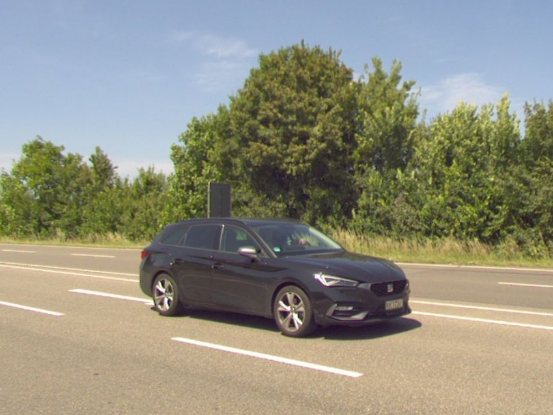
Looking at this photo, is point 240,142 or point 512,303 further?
point 240,142

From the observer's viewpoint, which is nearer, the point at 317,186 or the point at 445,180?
the point at 445,180

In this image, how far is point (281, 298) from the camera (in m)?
8.21

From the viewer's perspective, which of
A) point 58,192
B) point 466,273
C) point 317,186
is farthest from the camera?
point 58,192

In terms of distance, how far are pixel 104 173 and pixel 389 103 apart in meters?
26.7

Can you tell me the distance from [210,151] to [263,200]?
7.12 metres

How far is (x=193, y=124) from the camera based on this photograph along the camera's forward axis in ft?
117

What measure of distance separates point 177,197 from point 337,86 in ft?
37.3

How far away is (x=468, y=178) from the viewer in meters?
22.6

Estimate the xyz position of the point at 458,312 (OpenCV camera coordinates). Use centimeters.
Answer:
(276, 154, 961)

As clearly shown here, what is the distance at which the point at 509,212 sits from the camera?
70.3ft

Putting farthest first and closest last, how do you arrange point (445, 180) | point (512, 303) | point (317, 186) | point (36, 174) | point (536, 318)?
point (36, 174), point (317, 186), point (445, 180), point (512, 303), point (536, 318)

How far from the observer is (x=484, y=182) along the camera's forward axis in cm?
2268

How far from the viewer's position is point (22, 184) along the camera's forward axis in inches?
1978

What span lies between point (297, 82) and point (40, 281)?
1529cm

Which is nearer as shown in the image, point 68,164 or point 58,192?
point 58,192

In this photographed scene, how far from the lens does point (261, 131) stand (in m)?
27.7

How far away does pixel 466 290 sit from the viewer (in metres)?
12.6

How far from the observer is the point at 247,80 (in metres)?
31.9

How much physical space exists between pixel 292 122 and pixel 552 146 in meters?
10.6

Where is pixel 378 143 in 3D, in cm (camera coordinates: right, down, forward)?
(413, -250, 2592)

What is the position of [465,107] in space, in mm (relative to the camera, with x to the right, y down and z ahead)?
(7124, -3669, 23818)

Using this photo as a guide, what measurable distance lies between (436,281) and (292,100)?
1407cm
